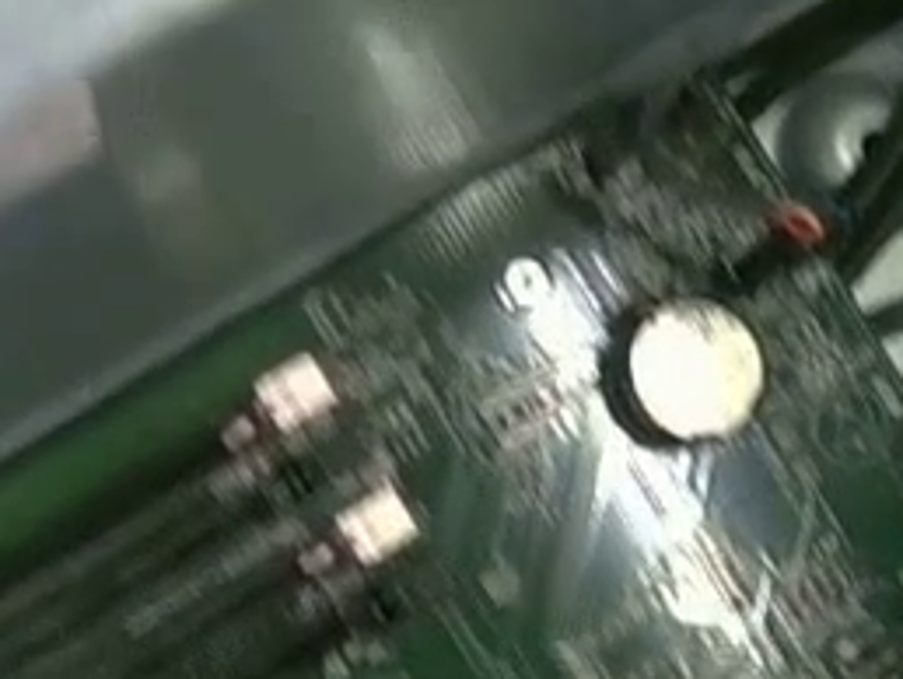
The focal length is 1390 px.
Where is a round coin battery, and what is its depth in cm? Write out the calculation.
Location: (691, 365)
Edge pixels: (607, 371), (764, 371)
Size in the image = 764 − 607 = 157 px
Physical size ≈ 2.3 cm
Distance from the camera = focal length × physical size ÷ size in the image = 1390 × 2.3 ÷ 157 = 20.4 cm
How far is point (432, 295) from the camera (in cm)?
20.5
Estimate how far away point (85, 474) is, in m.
0.197
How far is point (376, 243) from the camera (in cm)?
20.3
